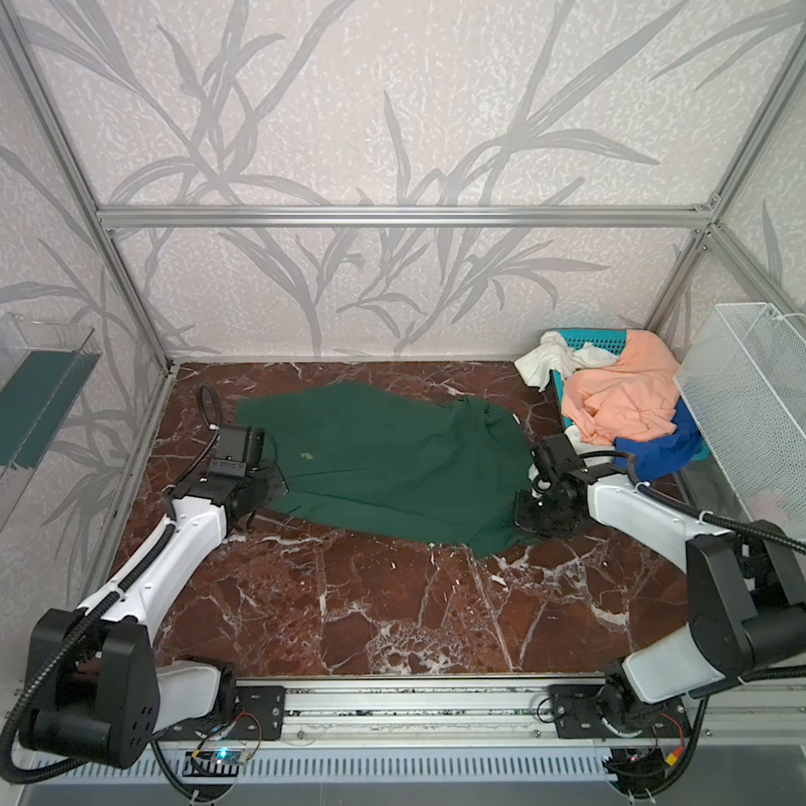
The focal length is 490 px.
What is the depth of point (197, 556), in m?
0.553
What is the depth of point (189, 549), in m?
0.532
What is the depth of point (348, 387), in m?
1.200
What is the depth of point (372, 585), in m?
0.884
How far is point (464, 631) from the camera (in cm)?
83.1
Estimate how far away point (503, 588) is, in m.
0.883
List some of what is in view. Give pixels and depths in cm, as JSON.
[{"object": "peach pink t-shirt", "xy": [632, 397], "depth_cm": 103.5}, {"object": "teal plastic laundry basket", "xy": [613, 342], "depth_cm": 117.3}]
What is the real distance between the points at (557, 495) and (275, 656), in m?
0.520
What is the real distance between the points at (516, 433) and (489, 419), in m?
0.067
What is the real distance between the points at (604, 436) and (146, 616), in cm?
85.0
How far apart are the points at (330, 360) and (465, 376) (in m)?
0.348
